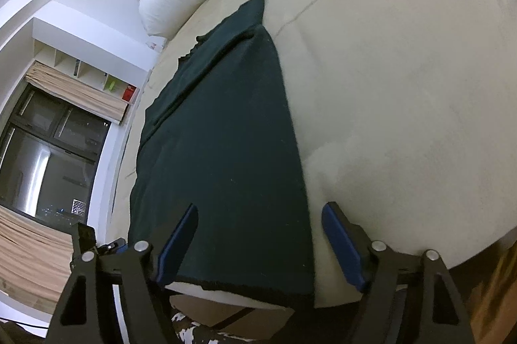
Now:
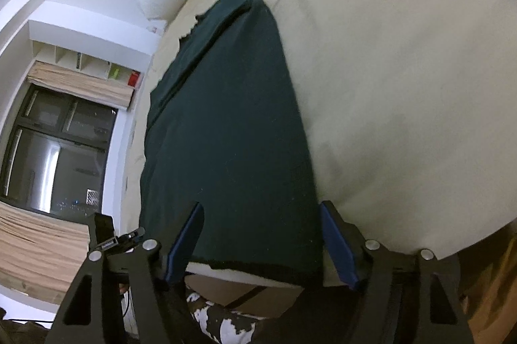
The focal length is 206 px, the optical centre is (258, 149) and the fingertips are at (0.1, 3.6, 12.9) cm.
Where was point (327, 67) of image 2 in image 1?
[326, 101]
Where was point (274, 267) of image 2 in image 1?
[266, 290]
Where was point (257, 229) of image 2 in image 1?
[250, 252]
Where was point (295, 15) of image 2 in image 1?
[297, 47]
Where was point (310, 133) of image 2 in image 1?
[306, 163]
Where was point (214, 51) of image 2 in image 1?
[213, 74]
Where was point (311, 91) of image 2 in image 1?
[309, 123]
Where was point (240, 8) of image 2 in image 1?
[242, 34]
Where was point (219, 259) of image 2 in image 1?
[210, 281]
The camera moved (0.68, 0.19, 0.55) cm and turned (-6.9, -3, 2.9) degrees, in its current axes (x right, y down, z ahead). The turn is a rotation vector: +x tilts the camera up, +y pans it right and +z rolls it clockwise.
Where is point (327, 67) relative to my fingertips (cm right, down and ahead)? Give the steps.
Same point in image 1: (326, 101)
Lens distortion: too large to triangulate
Depth ≈ 12.5 cm
Right of the camera ≈ 4.6 cm
Down from the camera ≈ -5.5 cm
Offset = (right, down, depth) − fingertips = (4.6, -5.5, 12.5) − (0.1, 3.6, 12.9) = (4.5, -9.1, -0.4) cm
Would closing now pinch that exact spot? no
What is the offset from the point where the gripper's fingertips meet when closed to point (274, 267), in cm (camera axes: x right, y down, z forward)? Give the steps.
Same point in image 1: (266, 290)
Lens distortion: too large to triangulate
Depth ≈ 11.6 cm
Right of the camera ≈ 1.0 cm
Down from the camera ≈ 7.6 cm
Offset = (right, down, depth) − fingertips = (1.0, 7.6, 11.6) − (0.1, 3.6, 12.9) = (0.9, 4.0, -1.3) cm
Would closing now pinch that exact spot? no
